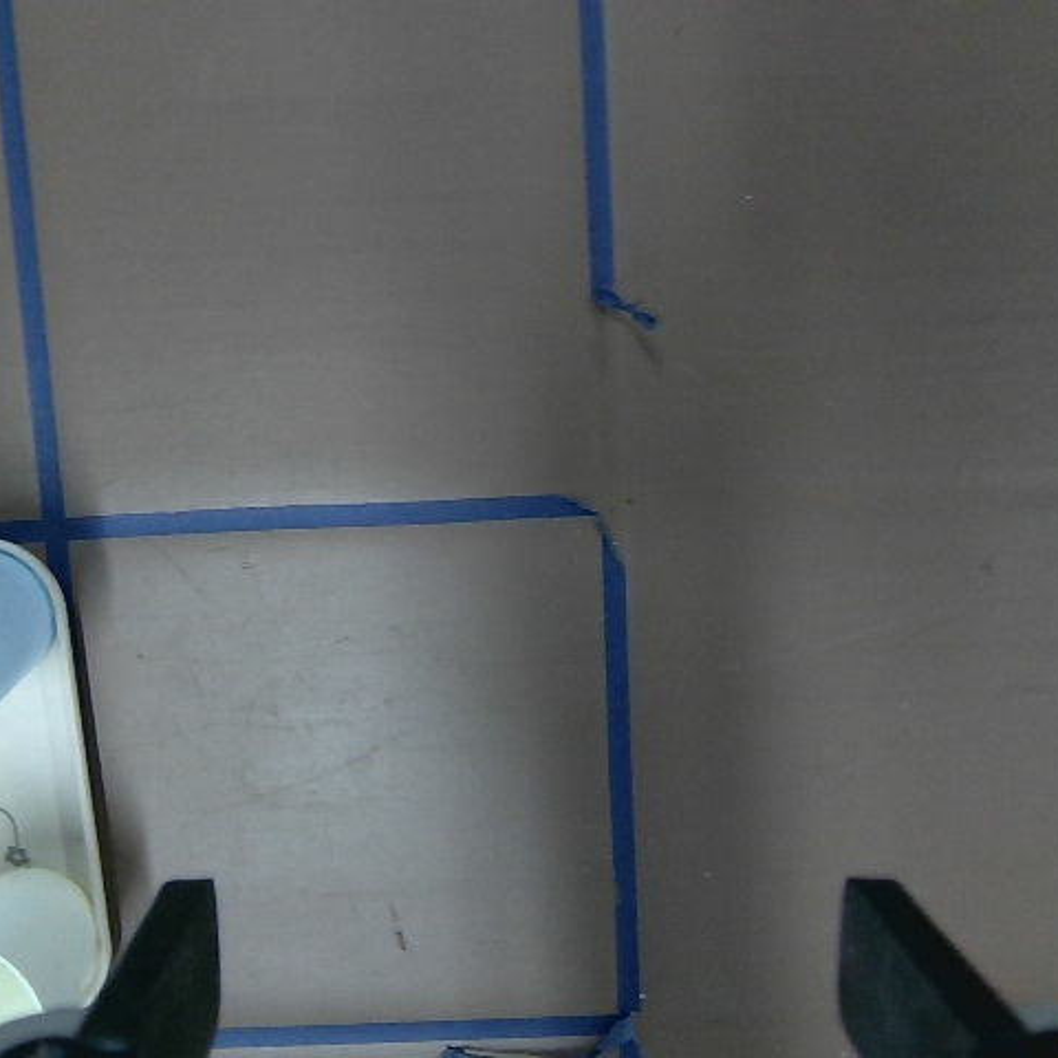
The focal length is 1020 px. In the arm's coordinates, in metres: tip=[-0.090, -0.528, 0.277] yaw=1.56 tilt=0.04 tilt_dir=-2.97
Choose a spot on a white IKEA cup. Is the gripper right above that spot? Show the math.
White IKEA cup: at (9, 953)
Spot straight below the gripper: (498, 616)
Error right in the picture ≈ -0.189 m
Error up in the picture ≈ -0.113 m
Picture right, in the arm's axes = (cos(yaw), sin(yaw)) = (cos(1.56), sin(1.56)) = (0.011, 1.000)
Picture up, in the arm's axes = (-sin(yaw), cos(yaw)) = (-1.000, 0.011)
Move = error right × picture right + error up × picture up = -0.189 × (0.011, 1.000) + (-0.113) × (-1.000, 0.011) = (0.111, -0.190) m
Target = tip + move = (-0.090, -0.528) + (0.111, -0.190) = (0.021, -0.718) m
Distance to move = √(0.111² + (-0.190)²) = 0.220 m
Lined up (within 0.02 m)? 0.220 ≥ 0.02, so no
